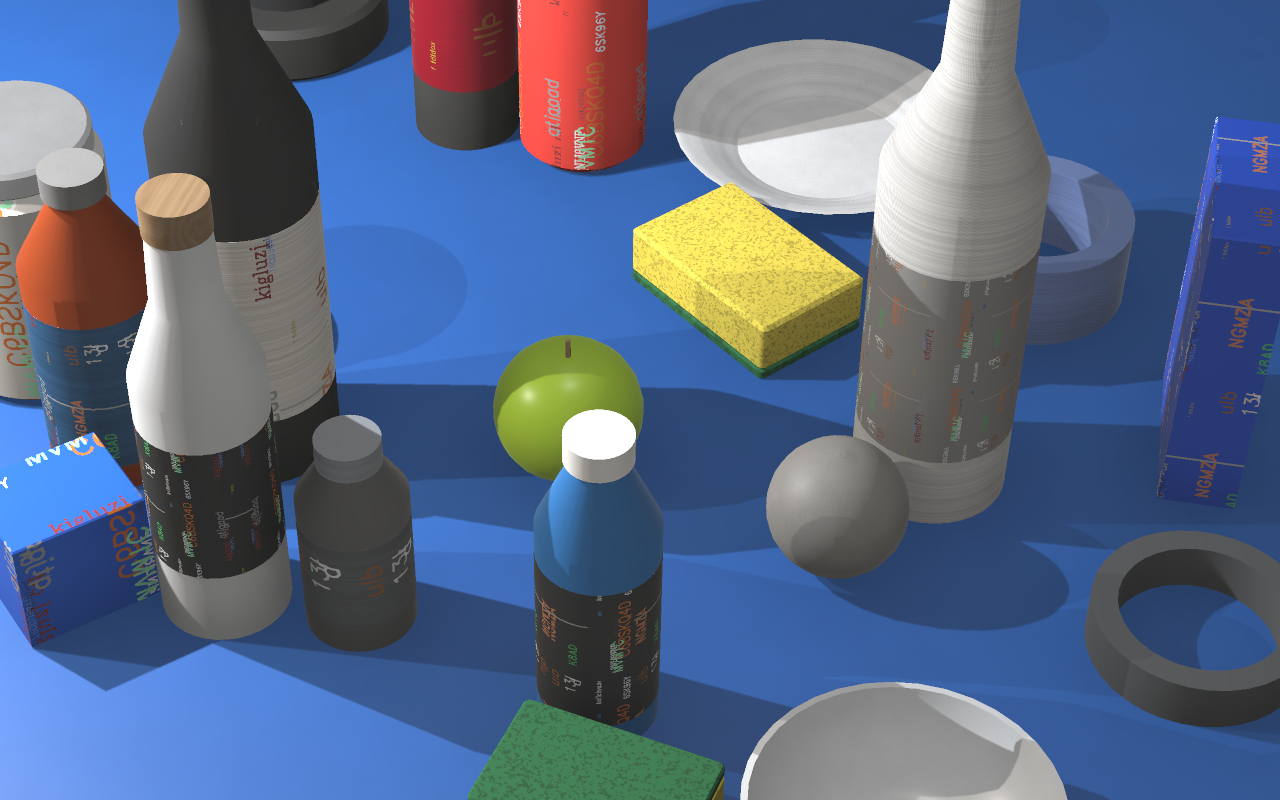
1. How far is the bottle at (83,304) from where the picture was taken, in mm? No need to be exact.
1130mm
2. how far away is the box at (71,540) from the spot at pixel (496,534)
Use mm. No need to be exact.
202mm
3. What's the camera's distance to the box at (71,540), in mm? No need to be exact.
1105mm
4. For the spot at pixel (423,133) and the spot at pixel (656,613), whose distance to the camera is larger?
the spot at pixel (423,133)
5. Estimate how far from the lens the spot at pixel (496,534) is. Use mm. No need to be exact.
1189mm
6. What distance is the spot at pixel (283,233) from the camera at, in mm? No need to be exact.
1121mm
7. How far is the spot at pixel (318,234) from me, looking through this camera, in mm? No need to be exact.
1148mm
